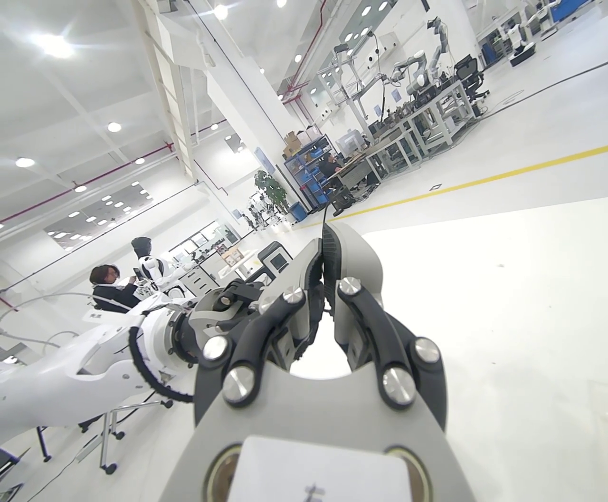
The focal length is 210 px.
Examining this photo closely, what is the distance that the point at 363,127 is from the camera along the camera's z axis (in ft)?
13.720

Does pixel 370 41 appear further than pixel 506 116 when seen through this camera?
Yes

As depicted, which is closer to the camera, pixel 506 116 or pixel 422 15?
pixel 506 116

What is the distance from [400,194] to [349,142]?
189.5cm

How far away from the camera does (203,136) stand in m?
6.389

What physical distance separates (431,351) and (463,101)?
4.919 metres

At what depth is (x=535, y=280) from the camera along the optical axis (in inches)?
12.59

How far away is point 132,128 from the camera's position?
5.325 meters

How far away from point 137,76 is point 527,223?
6.867 m

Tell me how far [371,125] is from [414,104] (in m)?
1.023

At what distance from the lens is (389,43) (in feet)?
16.386

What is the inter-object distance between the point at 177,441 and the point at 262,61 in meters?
7.146

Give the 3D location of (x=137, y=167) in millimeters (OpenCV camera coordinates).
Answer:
(-5245, -1925, 6023)

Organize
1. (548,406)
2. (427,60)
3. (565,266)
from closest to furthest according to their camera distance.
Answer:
(548,406) → (565,266) → (427,60)

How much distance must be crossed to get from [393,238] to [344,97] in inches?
167.96

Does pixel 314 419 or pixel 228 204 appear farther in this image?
pixel 228 204

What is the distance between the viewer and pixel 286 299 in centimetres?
8.3

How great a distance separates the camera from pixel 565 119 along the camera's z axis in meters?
2.025

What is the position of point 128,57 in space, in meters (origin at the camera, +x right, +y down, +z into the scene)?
(-3.828, -3.494, 4.168)

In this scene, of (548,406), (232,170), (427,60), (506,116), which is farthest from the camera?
(232,170)

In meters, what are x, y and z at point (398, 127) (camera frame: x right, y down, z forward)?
(1.358, -1.903, 3.745)

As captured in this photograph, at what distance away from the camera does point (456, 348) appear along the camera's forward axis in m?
0.308

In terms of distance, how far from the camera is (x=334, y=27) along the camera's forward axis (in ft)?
17.785
